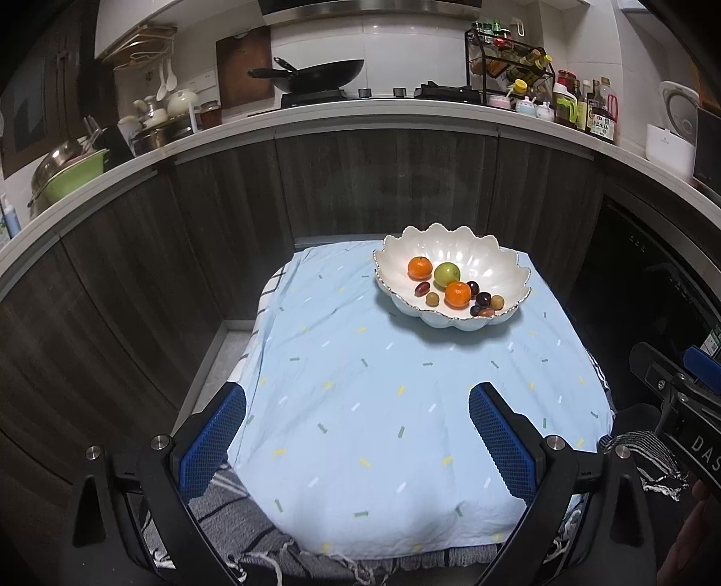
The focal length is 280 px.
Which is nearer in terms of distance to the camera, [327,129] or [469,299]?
[469,299]

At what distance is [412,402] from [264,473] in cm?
20.6

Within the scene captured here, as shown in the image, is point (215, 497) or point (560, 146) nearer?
point (215, 497)

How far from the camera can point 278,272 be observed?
59.4cm

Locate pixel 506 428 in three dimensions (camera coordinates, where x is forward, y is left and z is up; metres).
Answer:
(0.076, -0.050, -0.041)

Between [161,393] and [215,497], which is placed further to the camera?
[161,393]

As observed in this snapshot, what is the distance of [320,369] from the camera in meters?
0.386

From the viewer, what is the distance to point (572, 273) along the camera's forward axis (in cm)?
78.3

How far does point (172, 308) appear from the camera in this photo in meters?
0.751

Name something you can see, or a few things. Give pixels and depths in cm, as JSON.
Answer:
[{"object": "green apple", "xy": [446, 274], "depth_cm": 47.5}, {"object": "white scalloped bowl", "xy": [491, 266], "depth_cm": 51.4}, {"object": "light blue cloth", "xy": [383, 406], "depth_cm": 33.7}]

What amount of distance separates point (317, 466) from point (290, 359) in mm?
171

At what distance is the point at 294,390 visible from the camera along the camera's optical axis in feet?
1.182

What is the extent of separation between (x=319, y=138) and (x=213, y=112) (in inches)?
28.58

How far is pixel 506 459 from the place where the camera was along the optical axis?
7.2 centimetres

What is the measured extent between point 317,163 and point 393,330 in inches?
19.79

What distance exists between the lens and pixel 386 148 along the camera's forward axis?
0.629 metres

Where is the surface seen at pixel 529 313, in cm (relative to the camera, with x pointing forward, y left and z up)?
(43.8, -31.6, -1.4)

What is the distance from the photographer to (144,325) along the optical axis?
61.8 centimetres
